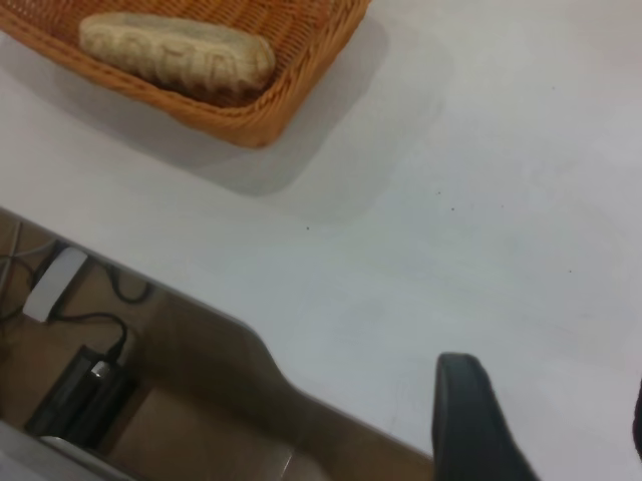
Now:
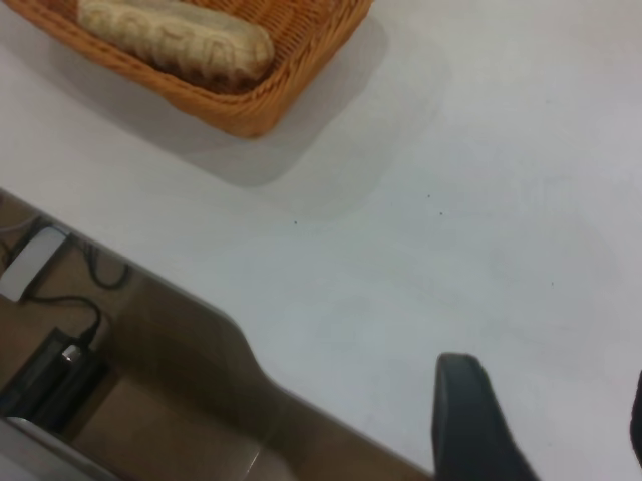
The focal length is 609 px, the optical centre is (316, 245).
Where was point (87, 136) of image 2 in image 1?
[98, 158]
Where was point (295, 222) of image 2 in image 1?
[307, 228]
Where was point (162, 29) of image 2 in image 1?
[162, 47]
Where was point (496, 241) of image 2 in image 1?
[510, 232]
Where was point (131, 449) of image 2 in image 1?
[165, 460]
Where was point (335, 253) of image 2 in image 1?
[349, 255]
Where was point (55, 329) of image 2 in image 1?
[83, 347]
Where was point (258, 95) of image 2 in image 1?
[261, 106]
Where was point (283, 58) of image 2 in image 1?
[284, 66]
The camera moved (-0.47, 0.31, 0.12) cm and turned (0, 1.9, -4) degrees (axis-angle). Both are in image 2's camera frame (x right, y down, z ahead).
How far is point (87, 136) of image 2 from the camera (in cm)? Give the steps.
Match in image 1: (98, 158)
Lens distortion: small
Corrected for the turn = (98, 158) rotated by (0, -1.9, 4) degrees = (82, 141)
Disparity in x = 82 - 87 = -5 px, too small to triangulate
Depth ≈ 46.6 cm
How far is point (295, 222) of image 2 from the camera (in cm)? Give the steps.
Match in image 1: (307, 228)
Lens distortion: small
Corrected for the turn = (307, 228) rotated by (0, -1.9, 4) degrees = (288, 227)
Disparity in x = 288 - 295 = -7 px, too small to triangulate
Depth ≈ 44.5 cm
